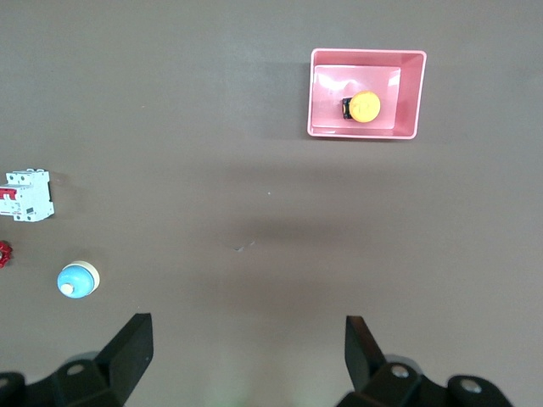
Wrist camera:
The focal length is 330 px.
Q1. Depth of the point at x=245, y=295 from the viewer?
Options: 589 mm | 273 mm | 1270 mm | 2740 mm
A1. 589 mm

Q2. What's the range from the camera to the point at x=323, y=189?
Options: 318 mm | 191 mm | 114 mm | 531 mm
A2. 531 mm

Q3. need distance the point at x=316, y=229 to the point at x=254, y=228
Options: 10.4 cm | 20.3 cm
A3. 10.4 cm

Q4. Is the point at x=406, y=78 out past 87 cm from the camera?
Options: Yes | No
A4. No

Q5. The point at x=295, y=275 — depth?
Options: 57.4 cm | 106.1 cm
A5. 57.4 cm

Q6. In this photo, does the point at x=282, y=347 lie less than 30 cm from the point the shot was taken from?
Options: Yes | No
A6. No

